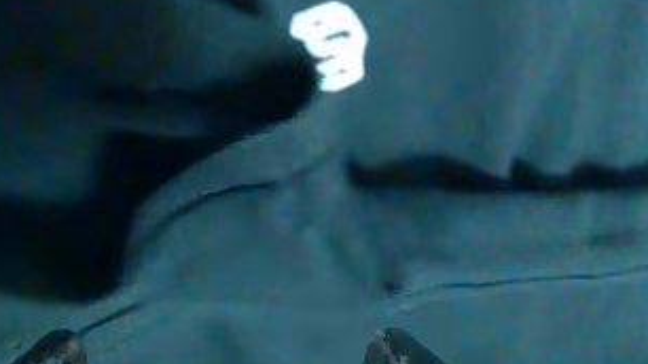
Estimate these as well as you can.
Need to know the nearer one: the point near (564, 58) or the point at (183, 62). The point at (183, 62).
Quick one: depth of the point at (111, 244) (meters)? ~0.161 m.
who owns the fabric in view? Can't tell who owns it from the photo.
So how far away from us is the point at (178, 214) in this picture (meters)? ~0.167 m.
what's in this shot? A dim, blurry close-up of dark bluish-teal fabric with folds and seam-like lines, a bright white patch near the top, and gripper tips at the bottom edge.
